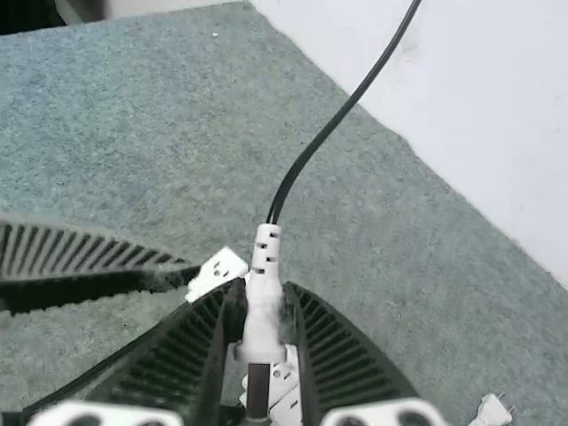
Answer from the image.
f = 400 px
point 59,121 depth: 42.3 cm
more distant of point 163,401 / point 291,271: point 291,271
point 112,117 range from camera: 44.1 cm
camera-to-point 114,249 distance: 12.7 cm
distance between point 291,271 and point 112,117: 26.2 cm
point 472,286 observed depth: 40.4 cm
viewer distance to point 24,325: 30.0 cm
